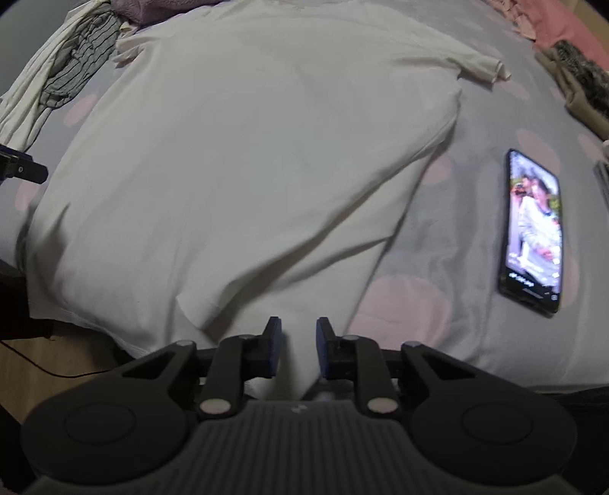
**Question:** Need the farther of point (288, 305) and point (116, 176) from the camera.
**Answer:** point (116, 176)

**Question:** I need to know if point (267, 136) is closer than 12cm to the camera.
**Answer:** no

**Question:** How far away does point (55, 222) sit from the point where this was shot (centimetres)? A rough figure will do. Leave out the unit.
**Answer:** 21

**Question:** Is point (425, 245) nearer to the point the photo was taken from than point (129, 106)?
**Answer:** yes

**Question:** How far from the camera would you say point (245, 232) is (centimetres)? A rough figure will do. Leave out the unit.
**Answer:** 19

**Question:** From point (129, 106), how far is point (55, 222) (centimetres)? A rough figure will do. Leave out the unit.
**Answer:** 16

